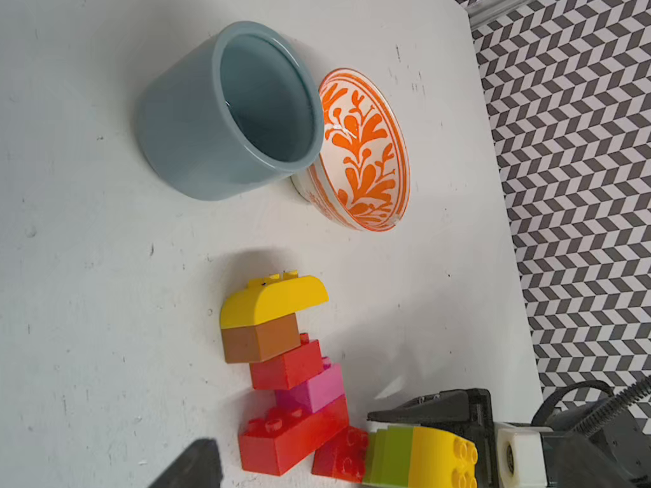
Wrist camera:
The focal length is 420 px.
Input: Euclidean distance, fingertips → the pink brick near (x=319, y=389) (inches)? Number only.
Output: 7.6
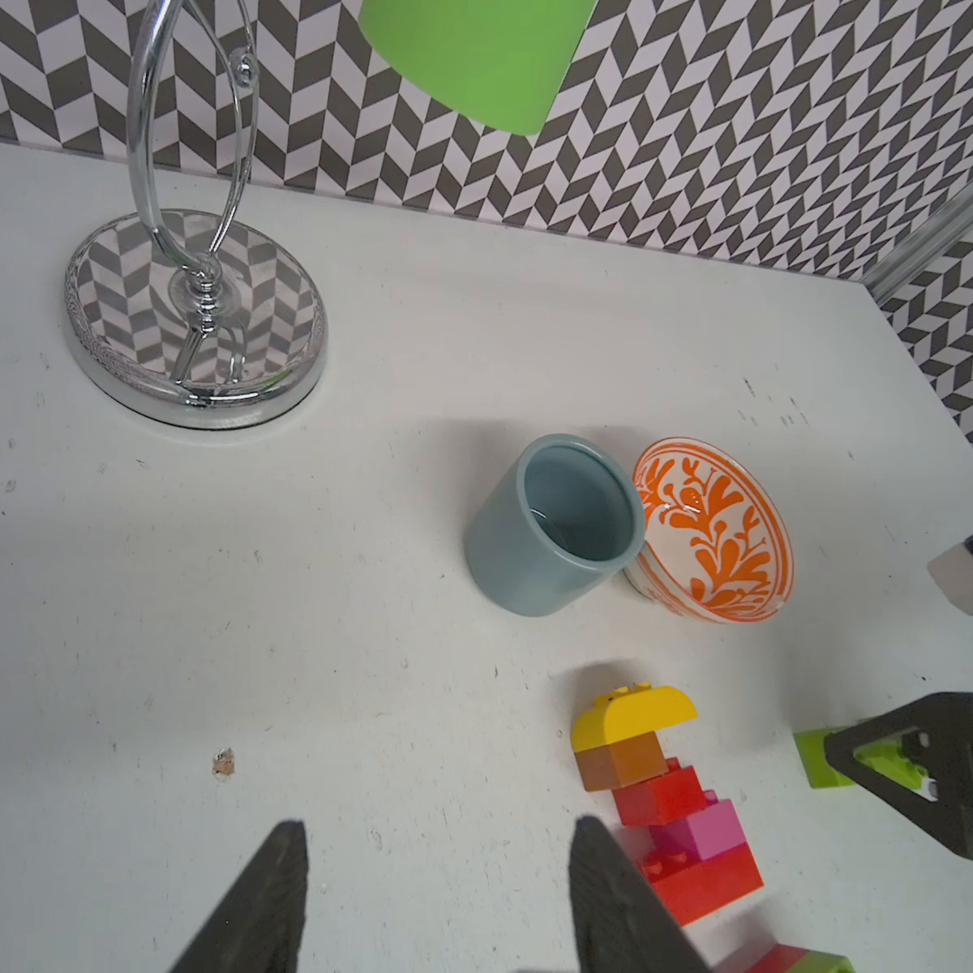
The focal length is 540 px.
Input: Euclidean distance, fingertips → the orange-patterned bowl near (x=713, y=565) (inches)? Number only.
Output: 13.3
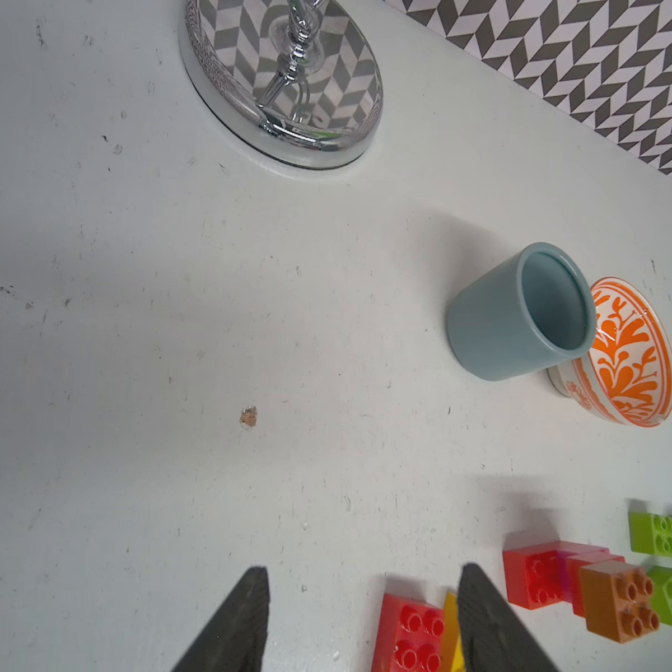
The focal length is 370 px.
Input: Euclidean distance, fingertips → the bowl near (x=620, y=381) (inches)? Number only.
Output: 13.8
